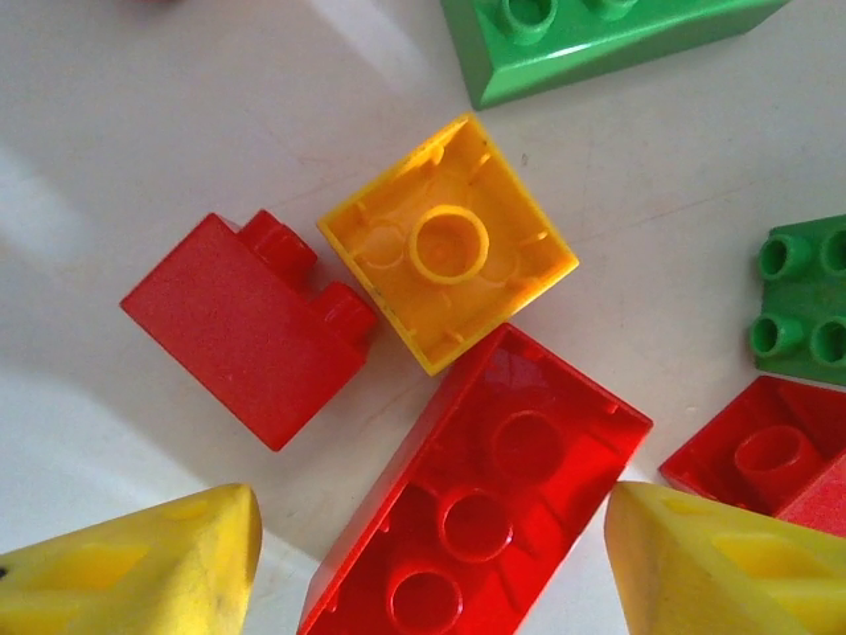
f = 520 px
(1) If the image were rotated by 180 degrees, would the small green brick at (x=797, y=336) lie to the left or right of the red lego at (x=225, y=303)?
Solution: left
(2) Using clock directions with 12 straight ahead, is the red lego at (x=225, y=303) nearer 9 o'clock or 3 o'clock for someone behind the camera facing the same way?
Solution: 9 o'clock
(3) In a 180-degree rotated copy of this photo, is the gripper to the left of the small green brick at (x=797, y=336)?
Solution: no
